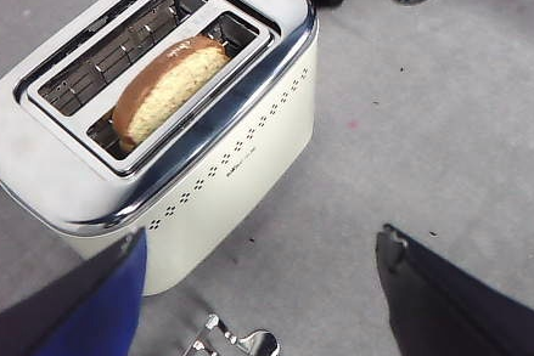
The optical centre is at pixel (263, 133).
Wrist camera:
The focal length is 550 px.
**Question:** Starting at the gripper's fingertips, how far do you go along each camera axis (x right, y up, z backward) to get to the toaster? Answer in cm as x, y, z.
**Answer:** (-4.3, 0.0, -24.6)

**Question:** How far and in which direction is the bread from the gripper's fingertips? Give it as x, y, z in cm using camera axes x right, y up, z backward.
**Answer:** (-5.1, 7.6, -25.2)

